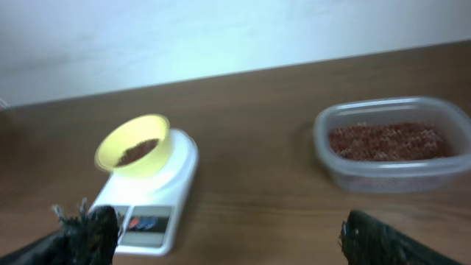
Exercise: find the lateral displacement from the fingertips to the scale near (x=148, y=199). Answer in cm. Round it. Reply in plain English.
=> With respect to the gripper tips, the lateral displacement of the scale is 13 centimetres to the left.
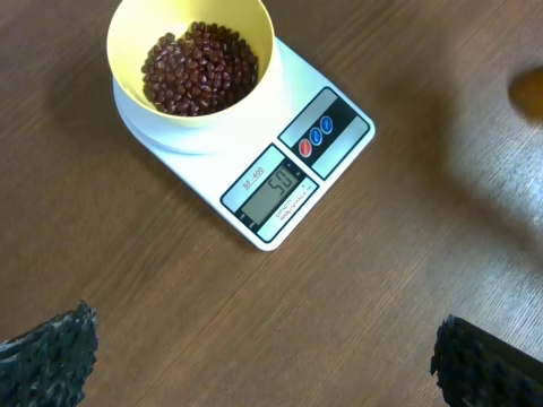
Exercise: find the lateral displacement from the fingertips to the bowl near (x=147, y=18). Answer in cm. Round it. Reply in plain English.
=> With respect to the gripper tips, the lateral displacement of the bowl is 10 centimetres to the left.
